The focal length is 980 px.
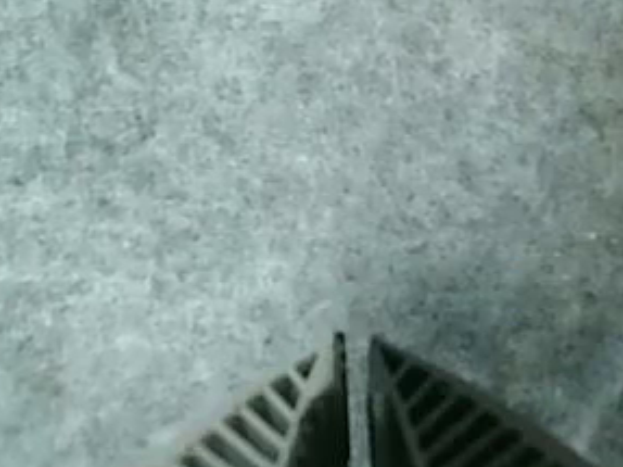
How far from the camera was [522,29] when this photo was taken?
5.73 inches

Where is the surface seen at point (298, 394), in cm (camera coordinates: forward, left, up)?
(11.5, 0.1, -1.8)

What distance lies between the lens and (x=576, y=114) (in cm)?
14.2

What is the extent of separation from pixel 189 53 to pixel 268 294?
0.039m

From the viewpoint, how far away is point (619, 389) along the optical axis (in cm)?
13.5

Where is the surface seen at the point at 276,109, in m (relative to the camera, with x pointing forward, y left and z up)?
(0.149, 0.005, 0.019)

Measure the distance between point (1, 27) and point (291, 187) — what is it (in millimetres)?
52

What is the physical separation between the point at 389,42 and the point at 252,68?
0.84 inches

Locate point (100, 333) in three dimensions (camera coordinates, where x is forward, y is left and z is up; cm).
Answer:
(14.7, 3.0, -1.4)

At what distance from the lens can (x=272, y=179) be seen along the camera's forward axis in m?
0.148

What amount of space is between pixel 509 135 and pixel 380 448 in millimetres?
55

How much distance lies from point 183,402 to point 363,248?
3.3cm

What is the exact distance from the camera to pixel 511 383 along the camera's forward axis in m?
0.137

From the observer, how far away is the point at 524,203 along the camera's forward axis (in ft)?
0.463

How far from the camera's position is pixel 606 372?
0.444 feet

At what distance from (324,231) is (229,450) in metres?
0.047

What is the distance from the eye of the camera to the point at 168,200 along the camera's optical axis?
0.149 m

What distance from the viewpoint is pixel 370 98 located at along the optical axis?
0.484 ft
